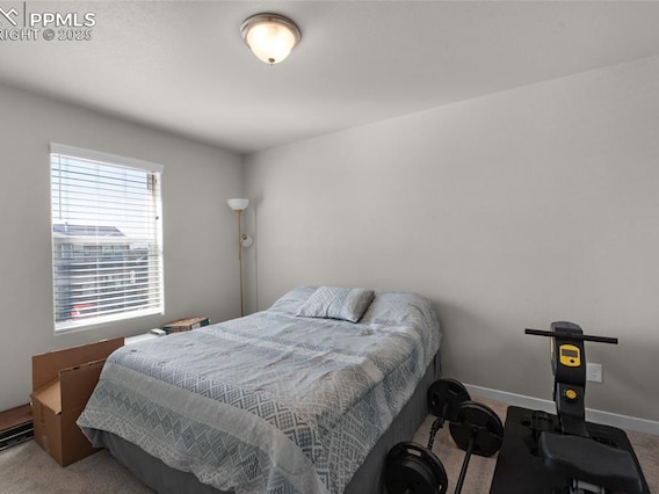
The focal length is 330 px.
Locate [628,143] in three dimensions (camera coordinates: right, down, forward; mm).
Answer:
(1999, -697, 2258)

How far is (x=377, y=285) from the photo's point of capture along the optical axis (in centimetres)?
325

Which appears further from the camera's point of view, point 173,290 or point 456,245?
point 173,290

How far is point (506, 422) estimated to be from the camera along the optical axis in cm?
217

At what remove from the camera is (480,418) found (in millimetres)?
2045

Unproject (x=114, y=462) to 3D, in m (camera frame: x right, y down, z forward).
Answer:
(-1.29, 1.29, 1.93)

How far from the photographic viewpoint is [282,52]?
1.85m

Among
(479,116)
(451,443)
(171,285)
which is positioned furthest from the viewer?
(171,285)

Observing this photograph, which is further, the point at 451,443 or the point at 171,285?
the point at 171,285

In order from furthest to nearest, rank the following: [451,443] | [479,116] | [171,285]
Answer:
[171,285]
[479,116]
[451,443]

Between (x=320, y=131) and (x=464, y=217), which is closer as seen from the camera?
(x=464, y=217)

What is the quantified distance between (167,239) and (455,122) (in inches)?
118

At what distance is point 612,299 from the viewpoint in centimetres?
231

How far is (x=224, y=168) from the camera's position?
3999 millimetres

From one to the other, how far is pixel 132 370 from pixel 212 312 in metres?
2.04

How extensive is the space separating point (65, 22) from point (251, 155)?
2508 mm

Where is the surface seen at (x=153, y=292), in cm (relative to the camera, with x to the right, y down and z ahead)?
(-180, 47, 331)

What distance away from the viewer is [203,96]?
2.61m

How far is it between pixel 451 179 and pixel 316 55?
153cm

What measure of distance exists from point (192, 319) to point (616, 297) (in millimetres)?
3665

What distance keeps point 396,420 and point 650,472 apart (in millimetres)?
1412

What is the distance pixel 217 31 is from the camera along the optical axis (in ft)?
6.04

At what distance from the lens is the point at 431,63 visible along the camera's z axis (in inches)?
87.4
